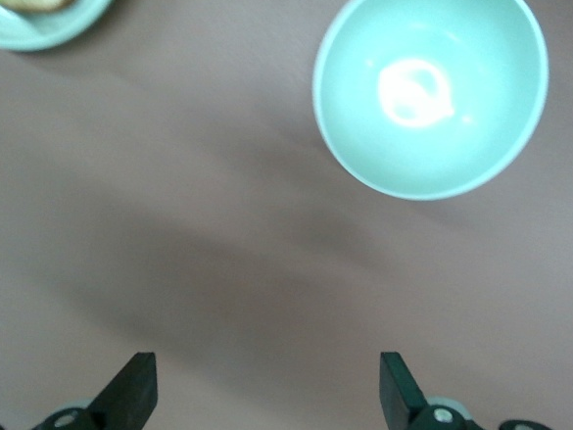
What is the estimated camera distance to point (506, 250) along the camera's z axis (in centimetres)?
29.9

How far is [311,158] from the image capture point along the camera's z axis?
0.298 meters

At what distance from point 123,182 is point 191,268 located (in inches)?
3.71

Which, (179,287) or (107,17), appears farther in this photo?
(179,287)

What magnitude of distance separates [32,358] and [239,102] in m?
0.347

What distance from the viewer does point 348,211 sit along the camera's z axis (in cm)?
30.7

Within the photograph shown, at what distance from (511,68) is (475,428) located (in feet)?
0.701

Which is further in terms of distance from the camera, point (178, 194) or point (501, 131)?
point (178, 194)

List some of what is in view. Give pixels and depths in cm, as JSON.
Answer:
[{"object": "green bowl", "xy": [429, 86], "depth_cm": 26.0}]

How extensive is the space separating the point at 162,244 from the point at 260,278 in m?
0.092

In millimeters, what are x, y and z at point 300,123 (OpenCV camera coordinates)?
(11, -70, 292)

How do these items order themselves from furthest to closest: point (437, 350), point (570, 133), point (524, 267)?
1. point (437, 350)
2. point (524, 267)
3. point (570, 133)

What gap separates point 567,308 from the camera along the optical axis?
30.6 cm

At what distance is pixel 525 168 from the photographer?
0.279m

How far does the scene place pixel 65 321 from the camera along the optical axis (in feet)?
1.241

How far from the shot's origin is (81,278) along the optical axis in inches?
14.18

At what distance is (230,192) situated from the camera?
31.5 centimetres

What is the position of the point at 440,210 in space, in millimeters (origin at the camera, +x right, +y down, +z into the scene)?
(121, -4, 297)
